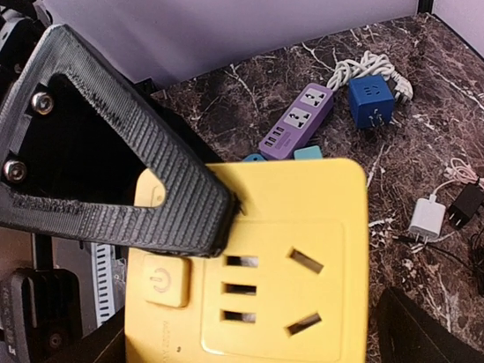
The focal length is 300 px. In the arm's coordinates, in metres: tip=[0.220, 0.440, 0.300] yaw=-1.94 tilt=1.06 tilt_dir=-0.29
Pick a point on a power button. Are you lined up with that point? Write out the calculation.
Power button: pixel (166, 279)
Spot straight below the gripper: (273, 305)
Offset right in the image ≈ -0.019 m
Offset up in the image ≈ 0.001 m
Image right, in the arm's axes = (cos(yaw), sin(yaw)) = (cos(-1.94), sin(-1.94)) = (-0.361, -0.933)
Image up, in the arm's axes = (-sin(yaw), cos(yaw)) = (0.933, -0.361)
Move = offset right * image right + offset up * image up = -0.019 * (-0.361, -0.933) + 0.001 * (0.933, -0.361) = (0.008, 0.017) m
Goal = tip + move = (0.220, 0.440) + (0.008, 0.017) = (0.228, 0.457) m
Length of the move = sqrt(0.008^2 + 0.017^2) = 0.019 m
Lined up (within 0.02 m)? 0.019 < 0.02, so yes
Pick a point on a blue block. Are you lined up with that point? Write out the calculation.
Blue block: pixel (371, 104)
Spot straight below the gripper: (273, 305)
Offset right in the image ≈ 0.115 m
Offset up in the image ≈ 0.294 m
Image right, in the arm's axes = (cos(yaw), sin(yaw)) = (cos(-1.94), sin(-1.94)) = (-0.361, -0.933)
Image up, in the arm's axes = (-sin(yaw), cos(yaw)) = (0.933, -0.361)
Move = offset right * image right + offset up * image up = 0.115 * (-0.361, -0.933) + 0.294 * (0.933, -0.361) = (0.233, -0.213) m
Goal = tip + move = (0.220, 0.440) + (0.233, -0.213) = (0.453, 0.227) m
Length of the move = sqrt(0.233^2 + (-0.213)^2) = 0.316 m
Lined up (within 0.02 m)? 0.316 >= 0.02, so no
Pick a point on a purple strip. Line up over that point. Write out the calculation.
Purple strip: pixel (302, 119)
Spot straight below the gripper: (273, 305)
Offset right in the image ≈ 0.009 m
Offset up in the image ≈ 0.299 m
Image right, in the arm's axes = (cos(yaw), sin(yaw)) = (cos(-1.94), sin(-1.94)) = (-0.361, -0.933)
Image up, in the arm's axes = (-sin(yaw), cos(yaw)) = (0.933, -0.361)
Move = offset right * image right + offset up * image up = 0.009 * (-0.361, -0.933) + 0.299 * (0.933, -0.361) = (0.276, -0.116) m
Goal = tip + move = (0.220, 0.440) + (0.276, -0.116) = (0.496, 0.324) m
Length of the move = sqrt(0.276^2 + (-0.116)^2) = 0.299 m
Lined up before moving (within 0.02 m)? 0.299 >= 0.02, so no
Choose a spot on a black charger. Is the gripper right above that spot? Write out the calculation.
Black charger: pixel (464, 204)
Spot straight below the gripper: (273, 305)
Offset right in the image ≈ 0.223 m
Offset up in the image ≈ 0.130 m
Image right, in the arm's axes = (cos(yaw), sin(yaw)) = (cos(-1.94), sin(-1.94)) = (-0.361, -0.933)
Image up, in the arm's axes = (-sin(yaw), cos(yaw)) = (0.933, -0.361)
Move = offset right * image right + offset up * image up = 0.223 * (-0.361, -0.933) + 0.130 * (0.933, -0.361) = (0.041, -0.255) m
Goal = tip + move = (0.220, 0.440) + (0.041, -0.255) = (0.261, 0.185) m
Length of the move = sqrt(0.041^2 + (-0.255)^2) = 0.258 m
Lined up (within 0.02 m)? 0.258 >= 0.02, so no
